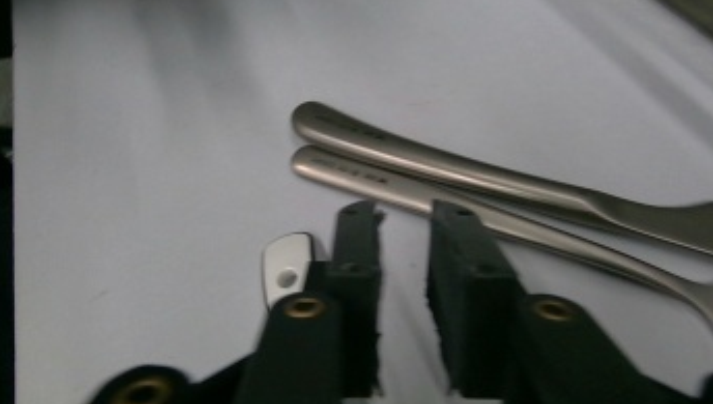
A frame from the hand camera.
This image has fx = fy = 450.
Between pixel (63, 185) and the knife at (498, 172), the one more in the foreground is the knife at (498, 172).
